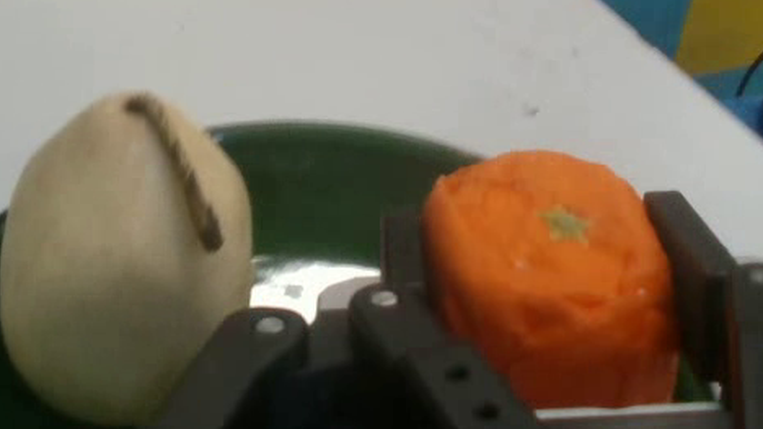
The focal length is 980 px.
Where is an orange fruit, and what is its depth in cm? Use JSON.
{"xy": [548, 258], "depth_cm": 16.9}
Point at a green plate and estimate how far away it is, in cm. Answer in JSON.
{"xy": [321, 185], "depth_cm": 34.7}
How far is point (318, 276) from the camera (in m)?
0.34
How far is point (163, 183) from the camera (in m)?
0.24
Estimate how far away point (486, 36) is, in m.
0.48
